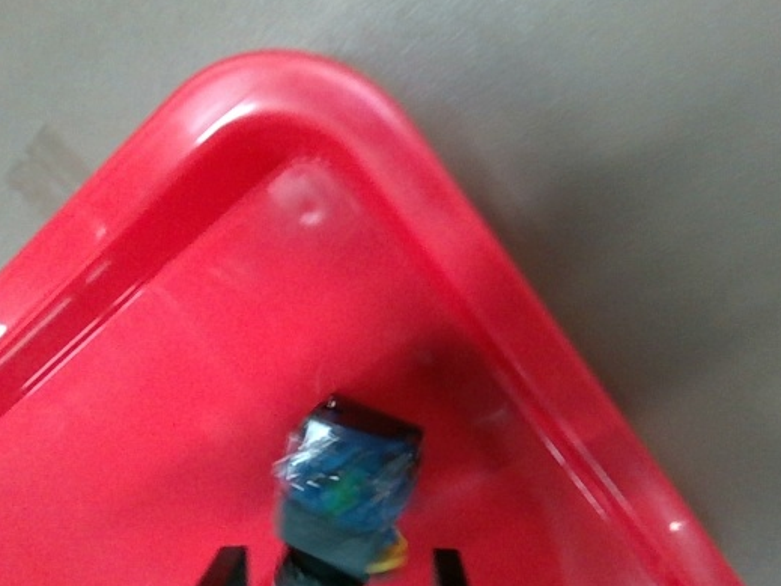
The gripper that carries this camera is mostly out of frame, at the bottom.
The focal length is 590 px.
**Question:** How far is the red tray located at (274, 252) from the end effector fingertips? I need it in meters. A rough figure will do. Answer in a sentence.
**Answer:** Measured from the fingertips, the red tray located at (274, 252) is 0.10 m away.

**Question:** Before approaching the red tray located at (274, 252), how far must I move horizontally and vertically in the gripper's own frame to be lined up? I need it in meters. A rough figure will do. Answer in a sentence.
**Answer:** In the gripper's own frame, pointing the fingers straight at the red tray located at (274, 252) calls for a shift of 0.02 m to the left and 0.09 m up.

